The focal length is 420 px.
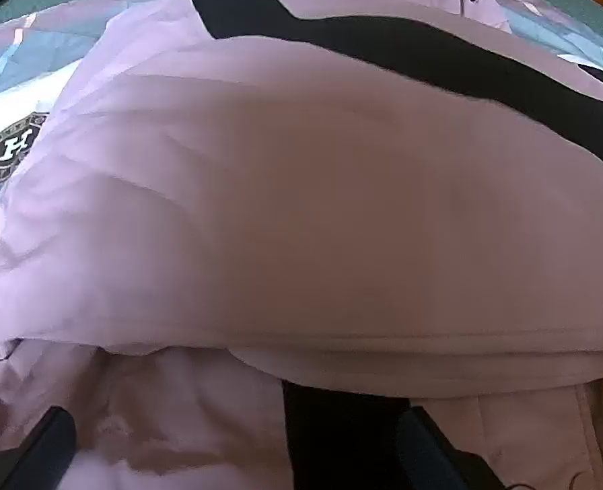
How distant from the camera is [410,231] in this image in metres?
0.11

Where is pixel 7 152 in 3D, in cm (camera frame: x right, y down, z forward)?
(-20.1, -7.2, 23.2)

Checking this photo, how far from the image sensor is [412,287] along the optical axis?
0.358ft

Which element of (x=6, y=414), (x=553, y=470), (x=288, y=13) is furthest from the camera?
(x=288, y=13)

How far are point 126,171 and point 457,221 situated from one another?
9.9cm

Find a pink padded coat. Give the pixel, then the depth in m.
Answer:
(336, 189), 0.114 m

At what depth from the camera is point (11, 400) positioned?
0.315 ft

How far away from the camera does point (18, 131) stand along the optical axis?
0.25 meters

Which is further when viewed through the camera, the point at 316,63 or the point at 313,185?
the point at 316,63

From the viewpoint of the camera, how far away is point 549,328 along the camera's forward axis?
11.4 centimetres

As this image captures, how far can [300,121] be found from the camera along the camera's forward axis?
0.12 metres

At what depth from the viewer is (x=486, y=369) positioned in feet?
0.41

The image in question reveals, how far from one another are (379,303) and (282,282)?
26mm

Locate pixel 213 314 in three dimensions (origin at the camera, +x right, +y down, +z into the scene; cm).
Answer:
(-2.2, 1.7, 10.2)

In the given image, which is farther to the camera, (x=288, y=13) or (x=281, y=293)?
(x=288, y=13)

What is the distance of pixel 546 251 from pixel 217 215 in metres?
0.10

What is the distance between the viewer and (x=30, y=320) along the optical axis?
0.324 feet
